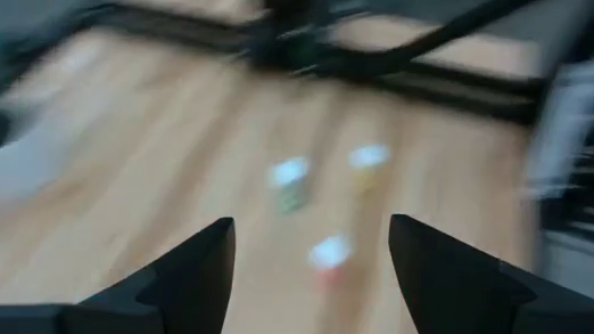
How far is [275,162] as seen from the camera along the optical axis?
18.09 inches

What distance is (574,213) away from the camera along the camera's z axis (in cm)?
42.1

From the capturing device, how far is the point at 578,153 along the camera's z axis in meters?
0.437

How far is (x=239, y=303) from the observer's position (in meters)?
0.357

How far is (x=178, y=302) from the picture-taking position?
6.3cm

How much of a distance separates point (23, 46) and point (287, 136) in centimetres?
45.4

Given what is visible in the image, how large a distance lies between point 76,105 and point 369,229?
0.441 metres

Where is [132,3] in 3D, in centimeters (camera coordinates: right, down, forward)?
(-30.3, -30.0, 65.8)

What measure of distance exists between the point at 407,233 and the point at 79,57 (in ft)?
2.128

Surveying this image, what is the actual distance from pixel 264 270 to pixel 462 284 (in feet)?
1.063

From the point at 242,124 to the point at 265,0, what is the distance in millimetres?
167

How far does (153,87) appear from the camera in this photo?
538 mm

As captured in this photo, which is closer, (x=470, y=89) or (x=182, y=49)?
(x=470, y=89)

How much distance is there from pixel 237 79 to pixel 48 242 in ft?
1.071

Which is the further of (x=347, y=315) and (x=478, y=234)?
(x=478, y=234)

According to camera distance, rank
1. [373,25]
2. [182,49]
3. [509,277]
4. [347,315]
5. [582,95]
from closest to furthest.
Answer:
[509,277], [347,315], [582,95], [182,49], [373,25]

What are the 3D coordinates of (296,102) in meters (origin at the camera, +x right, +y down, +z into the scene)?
(-0.002, -0.092, 0.524)

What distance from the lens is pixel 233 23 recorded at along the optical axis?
0.626m

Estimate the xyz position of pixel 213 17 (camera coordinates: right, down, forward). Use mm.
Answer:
(-146, -259, 631)

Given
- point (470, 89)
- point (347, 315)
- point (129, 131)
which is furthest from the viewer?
point (470, 89)

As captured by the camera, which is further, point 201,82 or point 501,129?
point 201,82

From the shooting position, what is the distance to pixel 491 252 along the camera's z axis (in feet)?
1.298

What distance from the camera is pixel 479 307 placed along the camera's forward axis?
0.220ft
